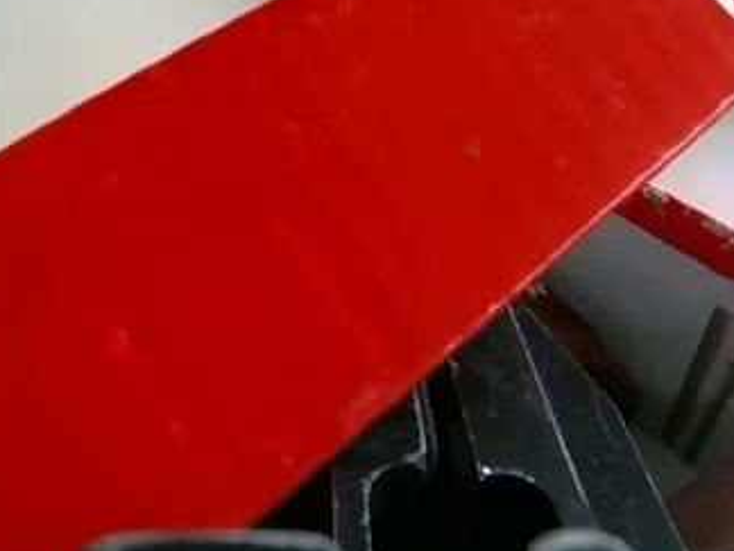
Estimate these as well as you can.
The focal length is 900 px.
Question: The surface at (x=243, y=87) — depth, in centimeters?
Answer: 7.4 centimetres.

Question: Can you tell how far the surface at (x=560, y=198) is from the camera, in centimeters?
Answer: 7.8 centimetres.

Question: I want to know how far the surface at (x=311, y=434) is from the camera. [centimeters]
Answer: 7.0 centimetres.

Question: i need the depth for the surface at (x=180, y=443)
[centimeters]
Answer: 7.2 centimetres.

Question: What is the distance between the camera and the surface at (x=112, y=307), in centimeters?
Answer: 7.1 centimetres.

Question: How far apart are the surface at (x=180, y=443) and the surface at (x=112, y=307) in real space, point to point, in centimeters?
Answer: 1.2 centimetres.

